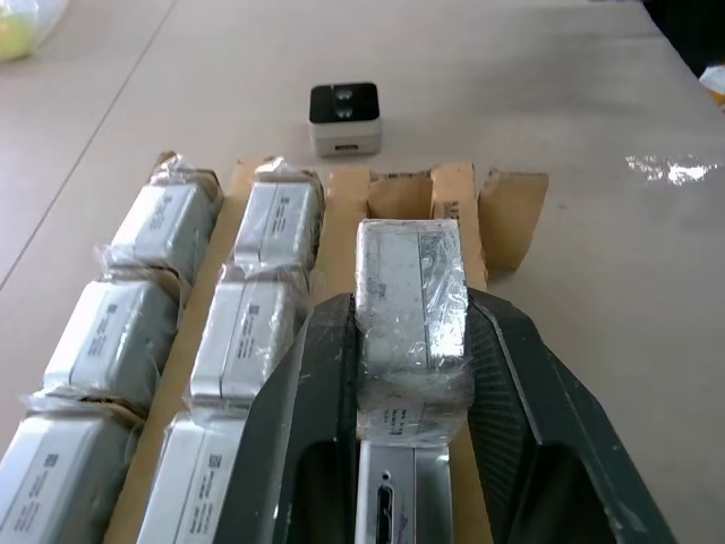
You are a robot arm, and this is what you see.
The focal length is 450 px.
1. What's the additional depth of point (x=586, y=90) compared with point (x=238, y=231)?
10.4 centimetres
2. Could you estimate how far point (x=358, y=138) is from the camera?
25.0 centimetres
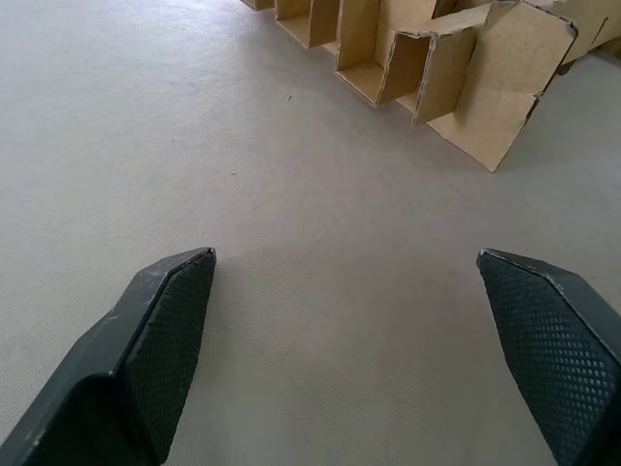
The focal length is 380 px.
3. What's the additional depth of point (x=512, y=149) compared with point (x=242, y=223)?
3.2 centimetres
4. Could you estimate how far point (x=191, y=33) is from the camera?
18.2 centimetres
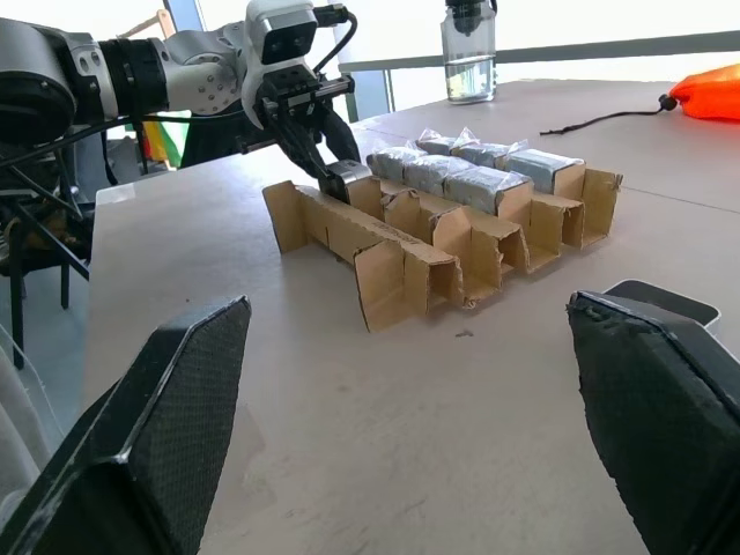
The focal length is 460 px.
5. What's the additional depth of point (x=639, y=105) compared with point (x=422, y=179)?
19.8 centimetres
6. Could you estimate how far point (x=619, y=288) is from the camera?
20.9 centimetres
